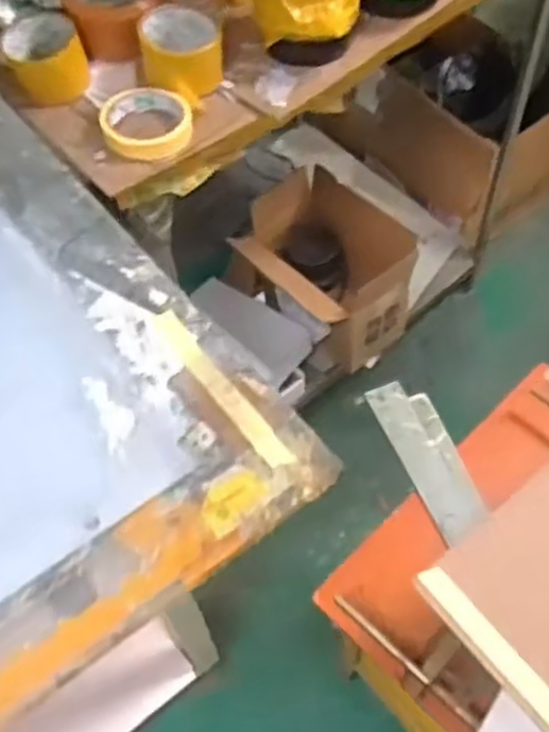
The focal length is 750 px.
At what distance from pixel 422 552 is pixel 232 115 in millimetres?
561

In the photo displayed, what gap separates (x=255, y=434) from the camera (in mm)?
599

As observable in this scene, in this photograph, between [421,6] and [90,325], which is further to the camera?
[421,6]

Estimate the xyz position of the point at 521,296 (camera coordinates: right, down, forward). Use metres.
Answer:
(0.601, -0.168, 1.791)

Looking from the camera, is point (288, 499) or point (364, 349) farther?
point (364, 349)

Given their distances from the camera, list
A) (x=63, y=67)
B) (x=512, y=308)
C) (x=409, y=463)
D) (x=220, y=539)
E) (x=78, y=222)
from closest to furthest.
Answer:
(x=220, y=539), (x=78, y=222), (x=63, y=67), (x=409, y=463), (x=512, y=308)

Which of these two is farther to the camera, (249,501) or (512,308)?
(512,308)

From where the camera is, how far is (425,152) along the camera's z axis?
1.802 metres

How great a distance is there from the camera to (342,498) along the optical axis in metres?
1.429

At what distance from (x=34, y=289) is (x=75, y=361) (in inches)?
3.79

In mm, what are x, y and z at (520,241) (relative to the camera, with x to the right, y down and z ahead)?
(605, -305, 1820)

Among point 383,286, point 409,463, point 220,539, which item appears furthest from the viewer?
point 383,286

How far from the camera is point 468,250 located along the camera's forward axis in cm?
177.0

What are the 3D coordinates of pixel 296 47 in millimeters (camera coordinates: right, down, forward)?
(27, -366, 893)

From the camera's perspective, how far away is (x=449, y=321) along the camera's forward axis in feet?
5.866

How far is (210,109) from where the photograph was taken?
88.5 centimetres

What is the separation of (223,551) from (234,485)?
5.2cm

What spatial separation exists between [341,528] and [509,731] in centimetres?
69.5

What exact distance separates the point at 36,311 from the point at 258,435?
23.9 cm

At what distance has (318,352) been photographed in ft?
4.785

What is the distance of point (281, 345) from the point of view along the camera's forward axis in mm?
1476

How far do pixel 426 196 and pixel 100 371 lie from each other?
1391mm

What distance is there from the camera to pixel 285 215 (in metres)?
1.458
